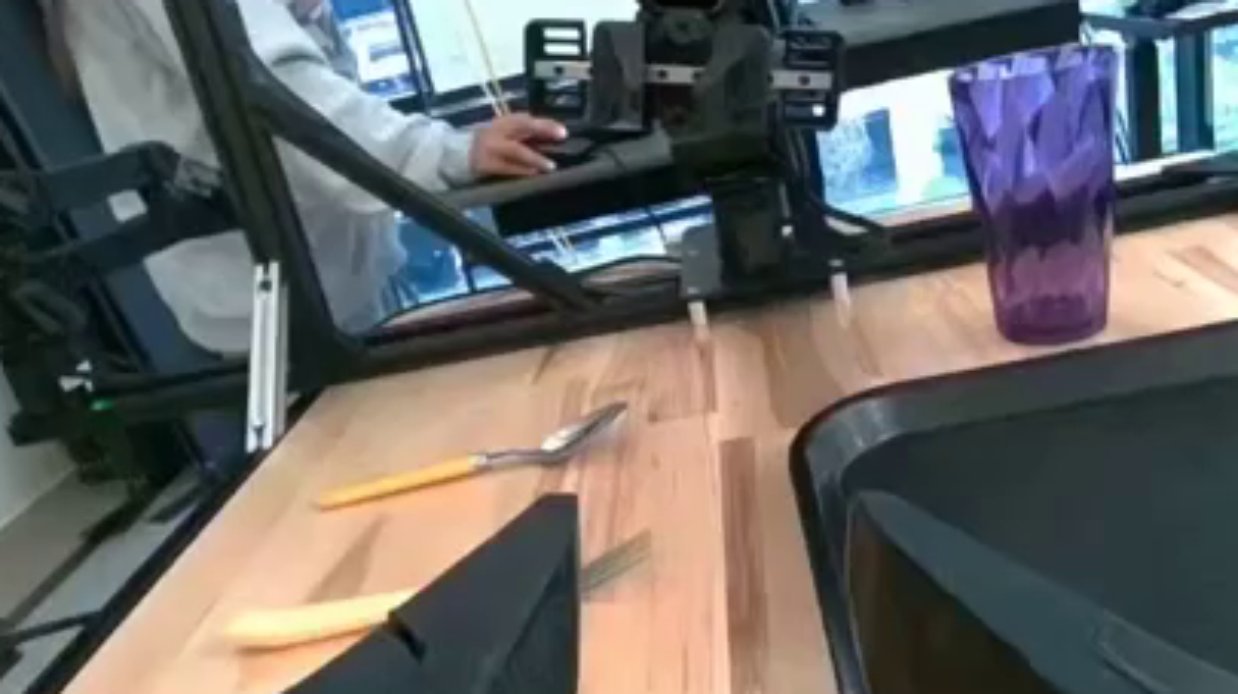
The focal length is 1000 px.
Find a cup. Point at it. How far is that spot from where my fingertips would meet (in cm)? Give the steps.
Where the fingertips would meet: at (731, 531), depth: about 10.9 cm
Cup: at (1037, 96), depth: about 52.3 cm
Forward = object depth - fingertip depth = 52.3 - 10.9 = 41.4 cm
Right of the fingertips: about 20.2 cm
Down from the fingertips: about -15.9 cm
Distance = sqrt(forward^2 + right^2 + down^2) = sqrt(41.4^2 + 20.2^2 + (-15.9)^2) = 48.7 cm
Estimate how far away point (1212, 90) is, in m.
3.15
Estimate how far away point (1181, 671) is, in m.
0.07
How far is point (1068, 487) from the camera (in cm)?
43.6
